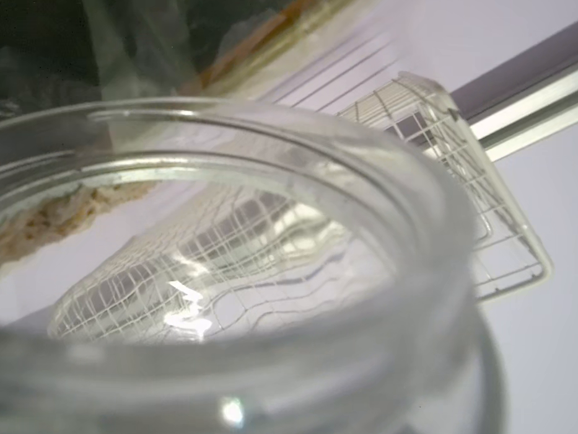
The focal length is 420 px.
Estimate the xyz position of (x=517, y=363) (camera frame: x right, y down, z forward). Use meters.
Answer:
(0.161, 0.101, 0.387)

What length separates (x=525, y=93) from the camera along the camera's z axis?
31.9 cm

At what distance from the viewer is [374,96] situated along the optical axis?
0.339m

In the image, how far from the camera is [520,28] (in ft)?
1.083

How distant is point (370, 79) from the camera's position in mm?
349

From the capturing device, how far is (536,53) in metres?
0.331

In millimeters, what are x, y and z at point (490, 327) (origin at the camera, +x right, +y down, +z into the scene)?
(143, 75, 380)

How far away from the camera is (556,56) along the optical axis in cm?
33.0

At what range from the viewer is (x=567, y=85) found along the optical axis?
0.313 metres

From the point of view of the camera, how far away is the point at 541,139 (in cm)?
32.6

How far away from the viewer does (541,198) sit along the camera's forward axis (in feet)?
1.137
